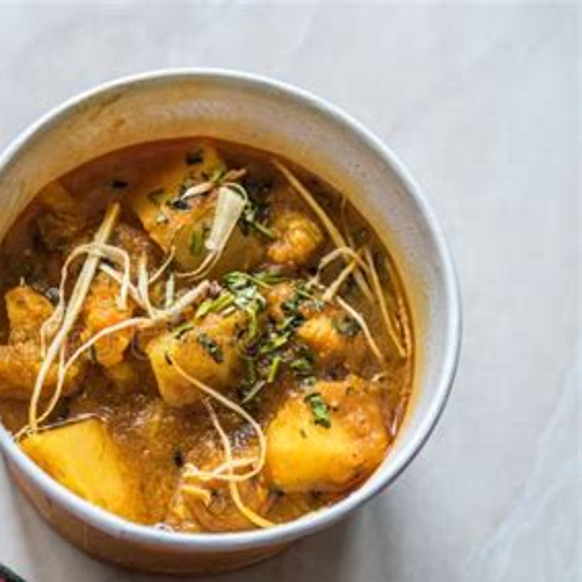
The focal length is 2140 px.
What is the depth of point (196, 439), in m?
0.496
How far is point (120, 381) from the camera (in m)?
0.497
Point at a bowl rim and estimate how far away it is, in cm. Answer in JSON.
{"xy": [204, 537], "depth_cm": 46.5}
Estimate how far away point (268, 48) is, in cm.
57.6
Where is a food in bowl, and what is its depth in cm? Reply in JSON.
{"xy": [196, 336], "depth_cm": 48.6}
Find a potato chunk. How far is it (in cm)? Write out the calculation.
Location: (328, 443)
Edges: (268, 474), (381, 408)
Apparent size = √((381 - 268)² + (474 - 408)²) = 131 px
Real size ≈ 3.0 cm
Distance = focal length · real size / apparent size = 2140 · 3.0 / 131 = 49.0 cm
